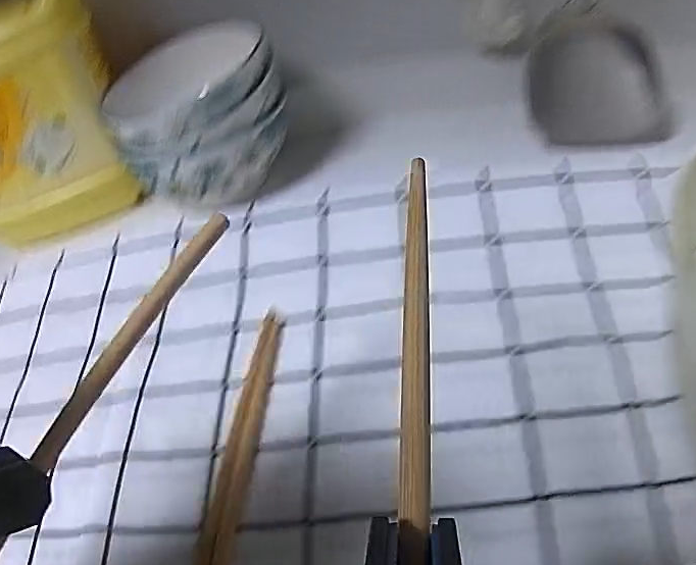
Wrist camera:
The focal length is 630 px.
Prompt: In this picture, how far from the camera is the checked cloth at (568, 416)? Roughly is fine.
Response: It's about 252 mm away.

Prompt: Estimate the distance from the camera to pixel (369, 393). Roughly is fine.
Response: Close to 284 mm.

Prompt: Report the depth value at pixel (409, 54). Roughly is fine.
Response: It's about 458 mm away.

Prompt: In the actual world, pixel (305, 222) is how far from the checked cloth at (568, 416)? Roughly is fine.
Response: 192 mm or so.

